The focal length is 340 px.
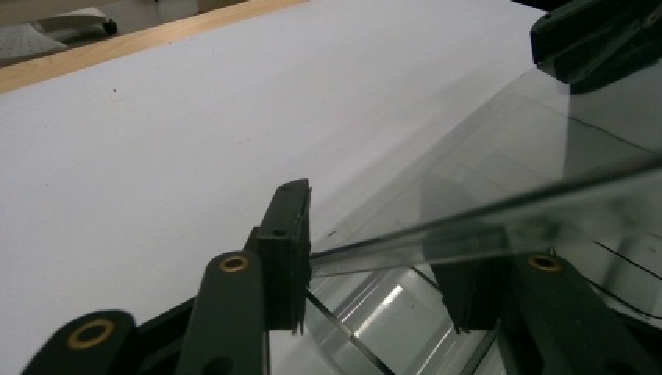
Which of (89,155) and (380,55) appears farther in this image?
(380,55)

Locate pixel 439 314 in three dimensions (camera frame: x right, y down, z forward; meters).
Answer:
(0.051, 0.060, 0.159)

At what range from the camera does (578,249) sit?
18.6 cm

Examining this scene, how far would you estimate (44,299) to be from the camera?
6.21 inches

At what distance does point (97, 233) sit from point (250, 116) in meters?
0.127

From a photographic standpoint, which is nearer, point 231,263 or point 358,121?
point 231,263

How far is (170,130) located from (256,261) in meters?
0.207

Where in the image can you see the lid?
[547,157]

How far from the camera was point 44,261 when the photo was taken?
17.1cm

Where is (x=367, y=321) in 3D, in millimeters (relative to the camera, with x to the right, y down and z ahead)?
(17, 61, 156)

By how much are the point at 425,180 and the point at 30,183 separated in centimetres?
24.4

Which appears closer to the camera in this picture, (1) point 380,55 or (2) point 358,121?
(2) point 358,121

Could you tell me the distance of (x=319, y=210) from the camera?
0.199 metres

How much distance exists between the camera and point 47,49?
1290 mm

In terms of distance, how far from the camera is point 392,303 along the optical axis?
0.532 ft

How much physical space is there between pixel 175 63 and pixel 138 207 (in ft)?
0.553

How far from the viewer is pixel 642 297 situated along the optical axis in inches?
6.61

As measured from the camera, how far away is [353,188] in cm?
21.2
